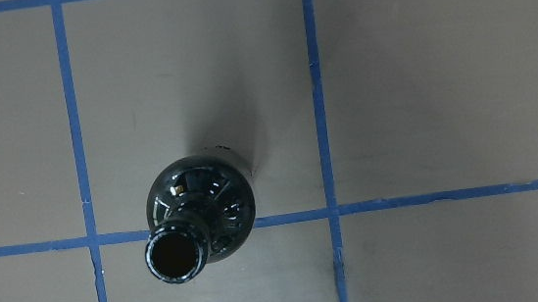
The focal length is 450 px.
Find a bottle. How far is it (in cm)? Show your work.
Pixel: (201, 199)
Edges: (167, 168), (223, 257)
Span in the image = sqrt((223 - 167)**2 + (257 - 168)**2) = 105 px
True span ~ 6.8 cm
Depth = focal length * true span / span in the image = 450 * 6.8 / 105 = 29.1 cm
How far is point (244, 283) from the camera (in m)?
0.459
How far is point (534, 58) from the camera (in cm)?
43.4
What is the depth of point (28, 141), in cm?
44.9
